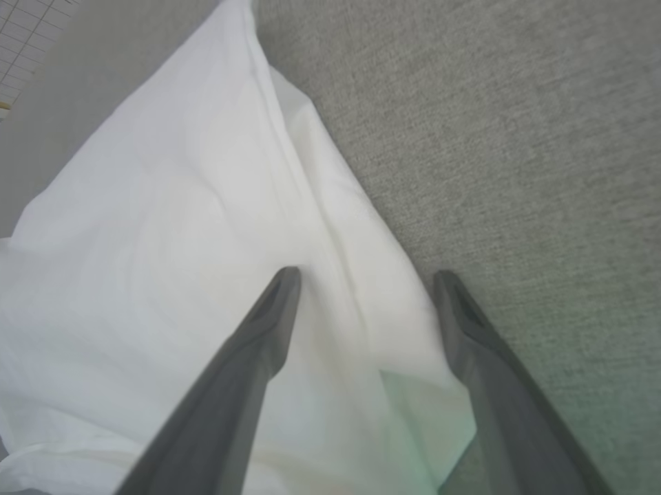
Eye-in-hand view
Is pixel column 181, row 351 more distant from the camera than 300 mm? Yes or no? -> no
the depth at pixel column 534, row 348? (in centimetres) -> Roughly 8.4 cm from the viewpoint.
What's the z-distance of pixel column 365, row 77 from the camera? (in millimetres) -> It's about 112 mm away.
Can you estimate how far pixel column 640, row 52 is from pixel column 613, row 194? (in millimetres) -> Around 34 mm, point to point.
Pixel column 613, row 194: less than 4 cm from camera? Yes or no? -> no
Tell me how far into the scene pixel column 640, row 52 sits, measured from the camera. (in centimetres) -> About 7.1 cm from the camera.
